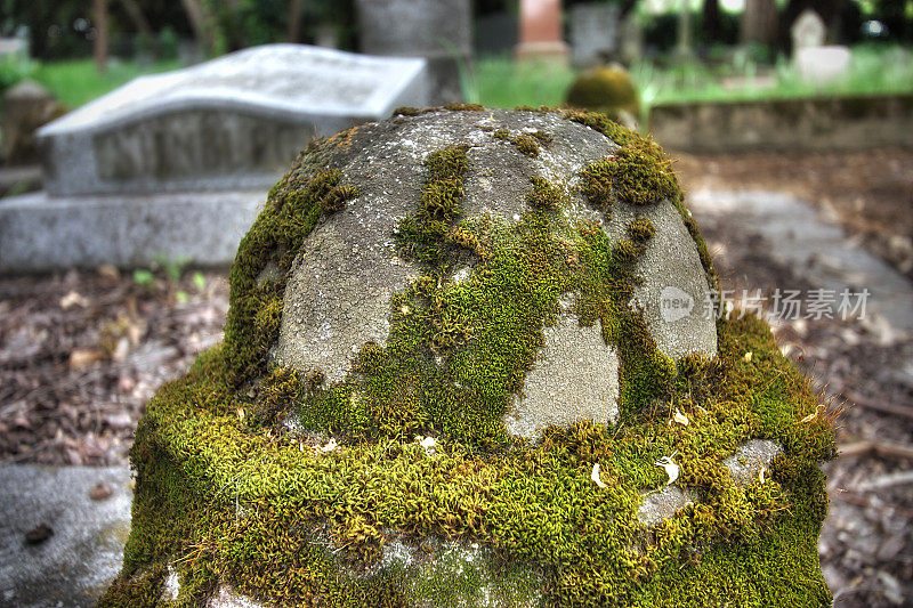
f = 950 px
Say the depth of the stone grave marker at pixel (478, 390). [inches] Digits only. 17.8
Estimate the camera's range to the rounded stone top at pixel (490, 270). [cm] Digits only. 45.7
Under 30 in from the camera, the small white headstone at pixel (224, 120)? No.
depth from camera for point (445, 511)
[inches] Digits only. 16.6
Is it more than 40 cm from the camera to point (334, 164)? Yes.
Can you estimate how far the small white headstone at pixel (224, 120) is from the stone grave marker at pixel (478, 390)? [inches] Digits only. 30.4
